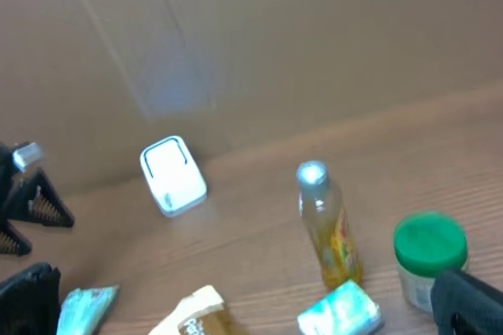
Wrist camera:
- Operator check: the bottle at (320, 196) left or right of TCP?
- right
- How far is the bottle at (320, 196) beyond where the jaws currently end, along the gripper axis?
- about 249 millimetres
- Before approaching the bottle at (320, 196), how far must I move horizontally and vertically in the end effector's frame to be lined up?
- right by 64 millimetres and down by 128 millimetres
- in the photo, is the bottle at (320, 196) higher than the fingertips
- yes
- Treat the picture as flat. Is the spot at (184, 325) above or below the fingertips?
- below
